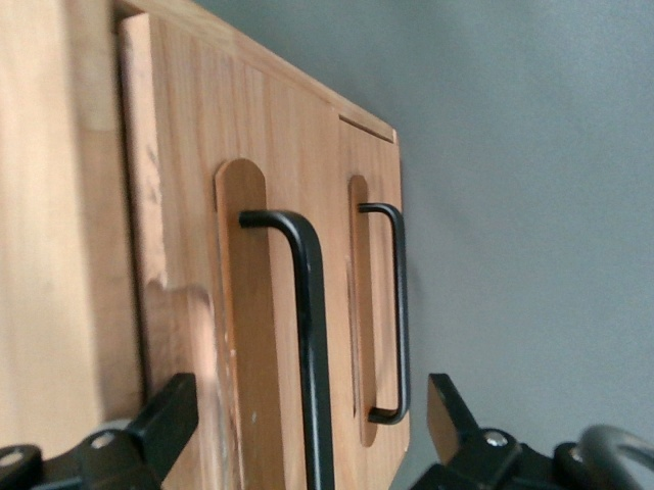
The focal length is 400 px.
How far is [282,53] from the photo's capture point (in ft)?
1.471

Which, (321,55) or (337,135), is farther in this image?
(321,55)

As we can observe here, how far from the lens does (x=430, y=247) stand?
398mm

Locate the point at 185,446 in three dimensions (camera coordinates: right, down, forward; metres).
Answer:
(-0.050, 0.069, 0.134)

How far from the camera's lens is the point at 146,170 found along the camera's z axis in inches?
5.21

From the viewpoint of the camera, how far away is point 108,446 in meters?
0.094

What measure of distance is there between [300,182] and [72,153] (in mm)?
119

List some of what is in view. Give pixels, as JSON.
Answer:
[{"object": "black wire handle", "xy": [306, 336]}]

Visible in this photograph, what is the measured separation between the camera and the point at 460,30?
36.6 cm

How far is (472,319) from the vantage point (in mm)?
387

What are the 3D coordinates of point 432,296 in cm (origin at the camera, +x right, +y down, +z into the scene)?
(10.3, 5.2, 40.1)

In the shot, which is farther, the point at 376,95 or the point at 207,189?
the point at 376,95

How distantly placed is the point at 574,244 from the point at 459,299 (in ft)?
0.371

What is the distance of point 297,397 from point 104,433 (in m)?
0.116

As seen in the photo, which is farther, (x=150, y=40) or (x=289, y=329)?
(x=289, y=329)

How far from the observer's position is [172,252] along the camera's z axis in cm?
13.6

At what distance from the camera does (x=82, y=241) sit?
4.64 inches

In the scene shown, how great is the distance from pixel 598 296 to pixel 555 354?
65 millimetres
